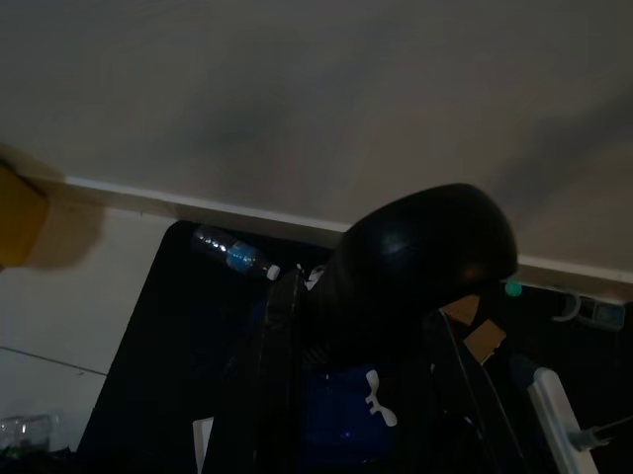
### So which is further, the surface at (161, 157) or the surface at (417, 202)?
surface at (161, 157)

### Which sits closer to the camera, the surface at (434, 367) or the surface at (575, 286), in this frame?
surface at (434, 367)

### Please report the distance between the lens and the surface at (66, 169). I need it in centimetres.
76.5

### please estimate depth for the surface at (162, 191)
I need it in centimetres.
75.0

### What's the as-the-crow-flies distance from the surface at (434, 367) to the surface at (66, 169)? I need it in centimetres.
87.3

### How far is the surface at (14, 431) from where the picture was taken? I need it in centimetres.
69.1

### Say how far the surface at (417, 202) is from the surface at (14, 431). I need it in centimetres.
89.7

